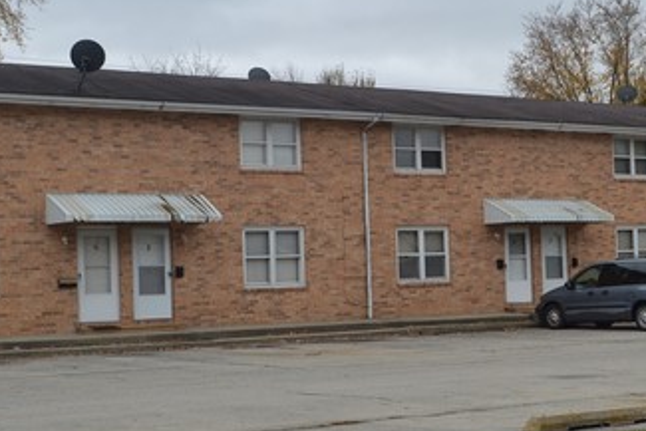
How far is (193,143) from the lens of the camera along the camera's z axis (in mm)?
29212

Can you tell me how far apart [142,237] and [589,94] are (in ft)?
125

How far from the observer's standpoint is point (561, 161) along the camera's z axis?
3458cm

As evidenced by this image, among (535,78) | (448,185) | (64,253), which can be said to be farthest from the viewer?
(535,78)

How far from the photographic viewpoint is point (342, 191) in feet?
102

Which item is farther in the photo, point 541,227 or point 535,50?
point 535,50

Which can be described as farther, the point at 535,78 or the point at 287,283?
the point at 535,78

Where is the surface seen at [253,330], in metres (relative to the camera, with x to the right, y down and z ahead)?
(-1.45, 2.41, 27.71)

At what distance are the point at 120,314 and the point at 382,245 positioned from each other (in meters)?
6.82

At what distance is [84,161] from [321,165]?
5.73 m

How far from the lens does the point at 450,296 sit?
32.3 metres

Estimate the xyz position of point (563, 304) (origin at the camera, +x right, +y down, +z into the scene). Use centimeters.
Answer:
(553, 206, 3017)

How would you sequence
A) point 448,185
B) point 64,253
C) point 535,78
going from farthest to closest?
point 535,78, point 448,185, point 64,253

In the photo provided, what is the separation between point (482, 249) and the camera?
32.8 m

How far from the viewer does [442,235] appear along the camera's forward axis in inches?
1274

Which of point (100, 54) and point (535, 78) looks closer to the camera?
point (100, 54)

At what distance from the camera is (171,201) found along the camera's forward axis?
28.3 m

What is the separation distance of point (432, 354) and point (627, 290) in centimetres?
811

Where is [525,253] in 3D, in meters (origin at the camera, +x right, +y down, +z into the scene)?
(5.20, 0.97, 33.70)

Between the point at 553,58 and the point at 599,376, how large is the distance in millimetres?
47166

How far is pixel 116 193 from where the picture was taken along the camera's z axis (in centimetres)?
2800

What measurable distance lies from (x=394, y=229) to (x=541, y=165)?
500cm

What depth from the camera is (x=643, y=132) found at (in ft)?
117
